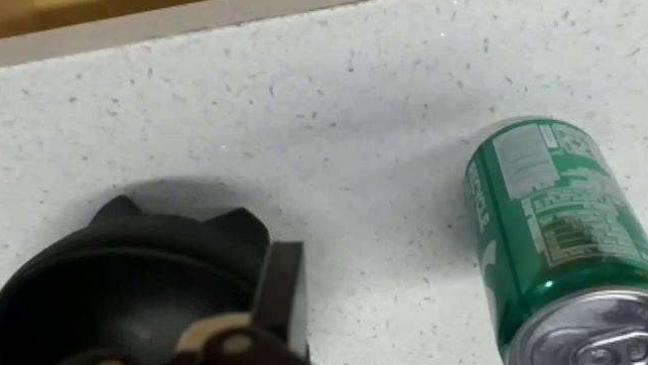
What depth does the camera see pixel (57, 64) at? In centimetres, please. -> 28.5 centimetres
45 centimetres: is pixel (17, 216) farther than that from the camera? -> no
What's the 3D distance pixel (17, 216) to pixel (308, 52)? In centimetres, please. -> 15.0 centimetres
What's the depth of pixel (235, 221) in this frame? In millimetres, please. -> 307 millimetres
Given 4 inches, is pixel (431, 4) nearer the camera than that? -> no
